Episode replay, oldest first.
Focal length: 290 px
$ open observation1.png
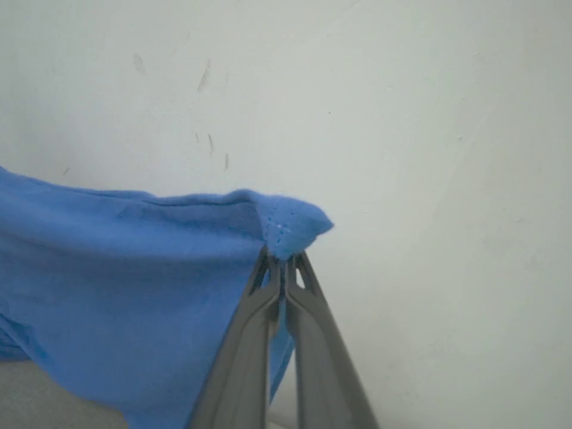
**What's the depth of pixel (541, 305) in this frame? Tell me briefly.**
Somewhere near 271 millimetres.

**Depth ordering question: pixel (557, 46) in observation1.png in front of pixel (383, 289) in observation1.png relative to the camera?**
yes

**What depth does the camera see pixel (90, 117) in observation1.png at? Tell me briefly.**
Looks like 276 millimetres.

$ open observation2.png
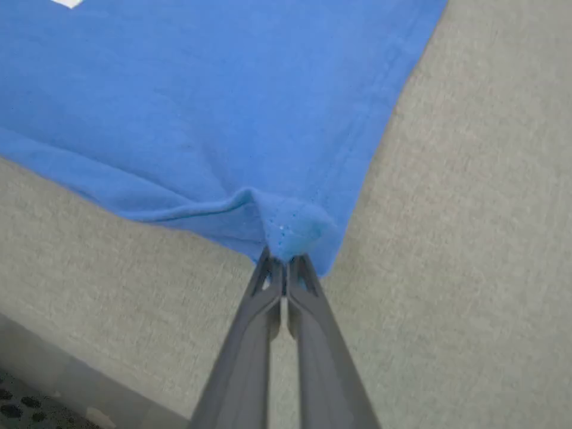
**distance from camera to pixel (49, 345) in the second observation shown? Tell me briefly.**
It's roughly 146 millimetres from the lens.

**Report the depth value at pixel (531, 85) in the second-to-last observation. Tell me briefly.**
I'd estimate 207 millimetres.

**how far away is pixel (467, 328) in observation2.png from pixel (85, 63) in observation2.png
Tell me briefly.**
I'd say 253 millimetres.

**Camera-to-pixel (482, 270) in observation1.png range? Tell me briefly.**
Approximately 268 millimetres.

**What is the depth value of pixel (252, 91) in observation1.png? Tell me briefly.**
About 242 millimetres from the camera.

